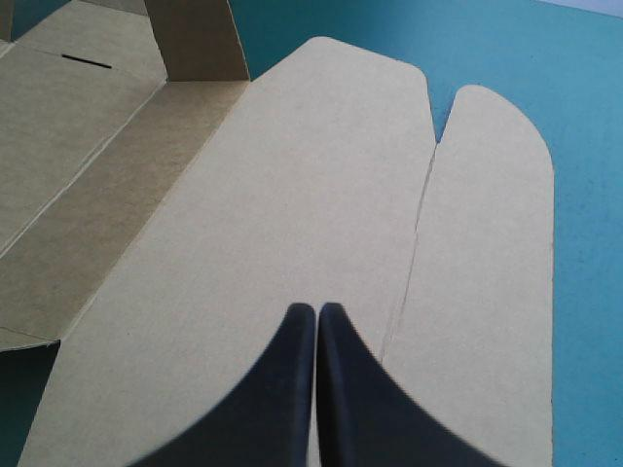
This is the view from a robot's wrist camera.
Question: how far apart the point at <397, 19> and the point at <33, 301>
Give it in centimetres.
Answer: 48.6 cm

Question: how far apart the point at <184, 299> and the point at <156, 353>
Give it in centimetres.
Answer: 4.0 cm

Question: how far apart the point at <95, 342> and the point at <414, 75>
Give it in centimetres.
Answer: 38.9 cm

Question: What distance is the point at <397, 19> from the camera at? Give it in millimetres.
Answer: 583 mm

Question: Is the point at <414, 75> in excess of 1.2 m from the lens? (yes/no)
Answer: No

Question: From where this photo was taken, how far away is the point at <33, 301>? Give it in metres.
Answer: 0.318 m

